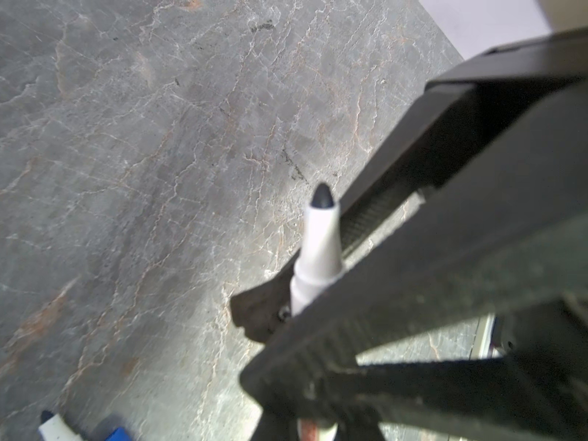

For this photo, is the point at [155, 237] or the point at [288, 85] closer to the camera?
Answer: point at [155, 237]
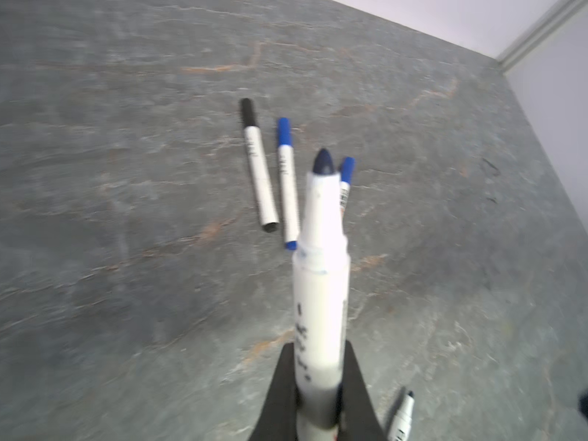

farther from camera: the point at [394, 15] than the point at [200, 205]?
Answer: yes
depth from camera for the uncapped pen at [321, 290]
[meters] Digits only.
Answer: 0.056
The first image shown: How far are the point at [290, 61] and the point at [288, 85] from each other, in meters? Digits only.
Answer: 0.027
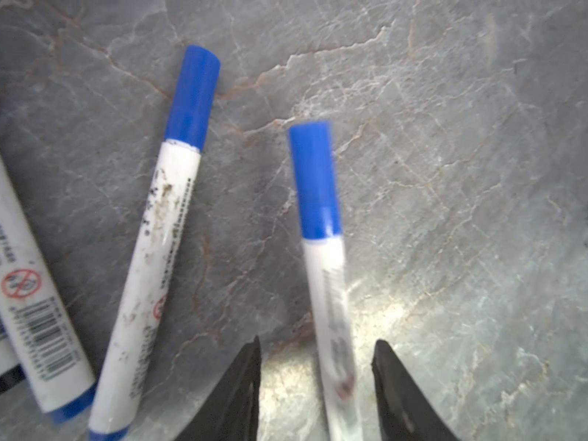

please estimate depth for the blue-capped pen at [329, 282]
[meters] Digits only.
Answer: 0.092
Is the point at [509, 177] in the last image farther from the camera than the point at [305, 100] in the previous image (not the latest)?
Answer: no
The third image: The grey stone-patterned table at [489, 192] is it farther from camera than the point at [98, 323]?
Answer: yes
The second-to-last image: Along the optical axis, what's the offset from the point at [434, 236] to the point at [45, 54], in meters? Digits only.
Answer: -0.081
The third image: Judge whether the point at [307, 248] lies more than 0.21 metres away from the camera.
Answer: no
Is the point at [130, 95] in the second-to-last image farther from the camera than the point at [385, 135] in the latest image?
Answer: yes
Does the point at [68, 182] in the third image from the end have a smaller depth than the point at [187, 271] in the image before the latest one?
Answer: yes
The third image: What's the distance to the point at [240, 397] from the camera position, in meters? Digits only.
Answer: 0.077
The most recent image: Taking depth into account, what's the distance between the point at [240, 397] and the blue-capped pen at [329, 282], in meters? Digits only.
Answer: 0.044
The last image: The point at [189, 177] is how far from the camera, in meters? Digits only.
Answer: 0.096
